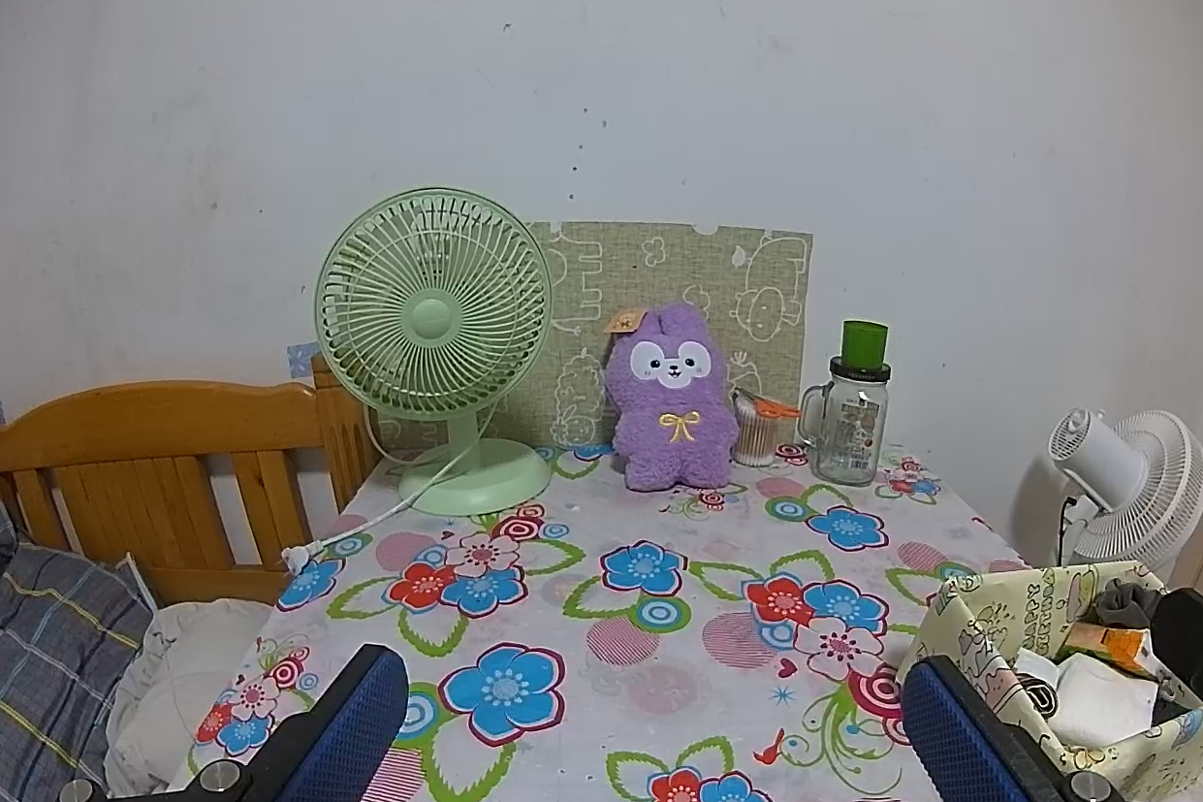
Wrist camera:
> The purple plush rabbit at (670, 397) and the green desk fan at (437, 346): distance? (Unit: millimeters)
260 mm
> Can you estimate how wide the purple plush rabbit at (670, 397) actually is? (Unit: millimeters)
128 mm
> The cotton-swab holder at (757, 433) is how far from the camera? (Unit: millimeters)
706 mm
